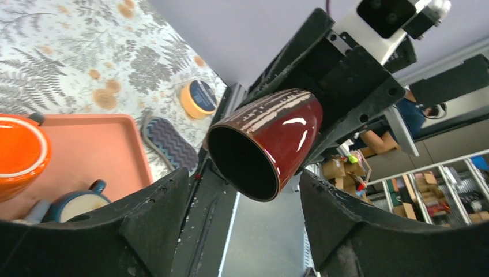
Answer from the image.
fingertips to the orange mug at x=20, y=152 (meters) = 0.280
